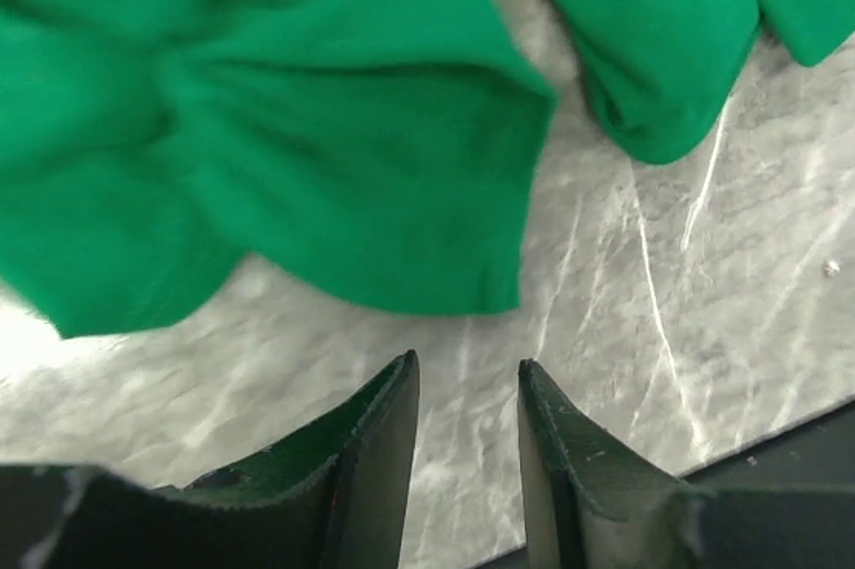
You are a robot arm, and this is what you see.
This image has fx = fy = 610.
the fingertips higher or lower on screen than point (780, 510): higher
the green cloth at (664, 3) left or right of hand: right
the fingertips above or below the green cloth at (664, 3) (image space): below
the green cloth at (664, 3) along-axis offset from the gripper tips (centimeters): 8
